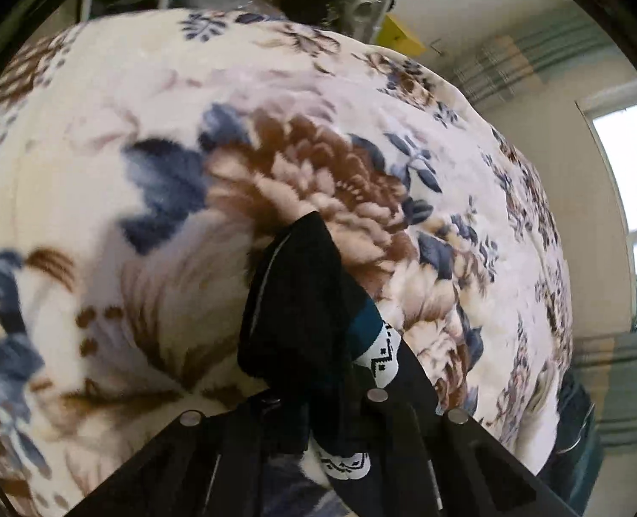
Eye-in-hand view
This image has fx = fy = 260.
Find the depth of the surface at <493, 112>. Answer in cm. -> 112.9 centimeters.
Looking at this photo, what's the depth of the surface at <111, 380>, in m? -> 0.077 meters.
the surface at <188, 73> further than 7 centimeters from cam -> Yes.
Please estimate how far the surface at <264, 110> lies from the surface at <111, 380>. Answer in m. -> 0.174 meters.
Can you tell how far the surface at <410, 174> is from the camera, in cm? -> 21.1 centimeters.
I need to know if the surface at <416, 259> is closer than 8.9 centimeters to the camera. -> No.
